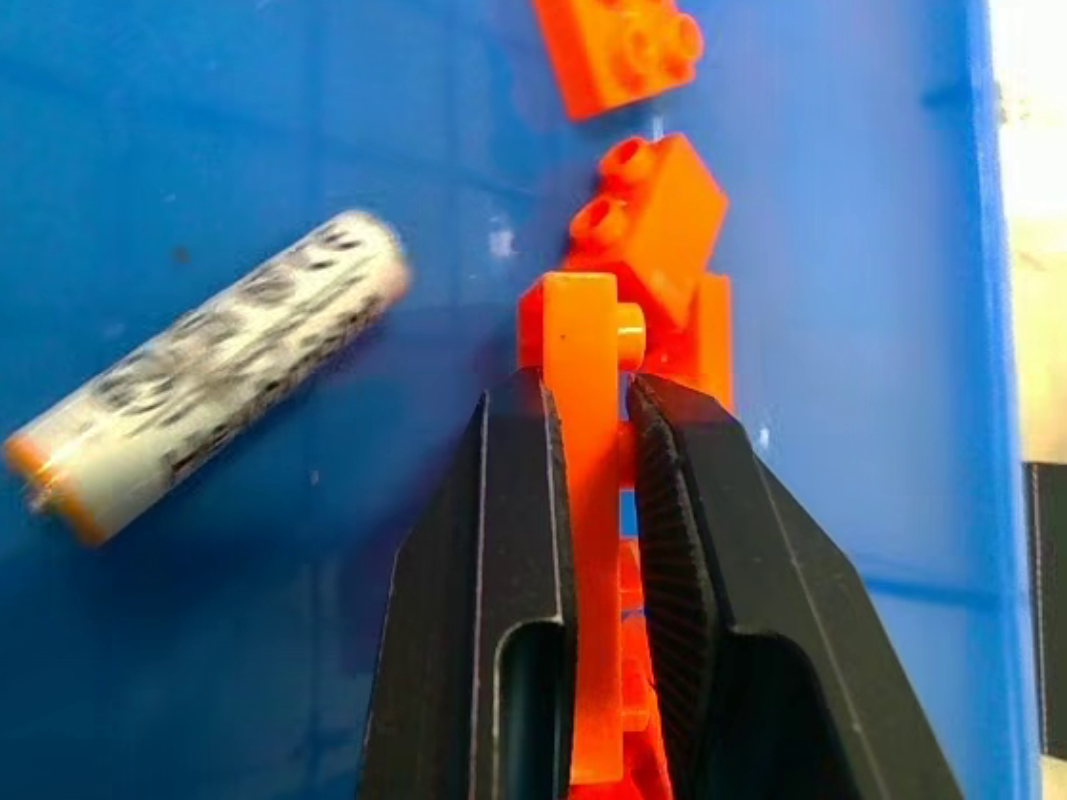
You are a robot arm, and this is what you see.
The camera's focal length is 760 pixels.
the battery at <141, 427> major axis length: 5 cm
